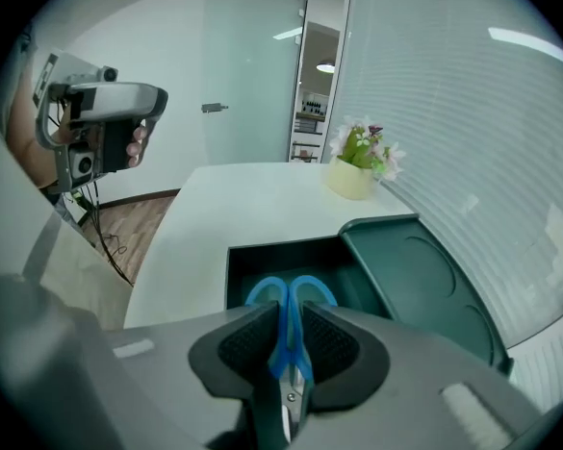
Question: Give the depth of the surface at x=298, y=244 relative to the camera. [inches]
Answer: 5.9 inches

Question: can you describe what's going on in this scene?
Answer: a gripper is holding scissors with blue handles over a dark green box on a white table, with the box's lid off to the right. a pot of flowers sits further back on the table, and a hand on the left is holding another device. behind the table there are a frosted glass door and pale blinds.

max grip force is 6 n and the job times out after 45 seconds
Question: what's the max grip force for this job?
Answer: 6 n

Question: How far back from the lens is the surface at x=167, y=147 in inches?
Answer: 46.7 inches

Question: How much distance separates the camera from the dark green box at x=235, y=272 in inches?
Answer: 5.6 inches

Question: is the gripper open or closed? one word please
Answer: closed

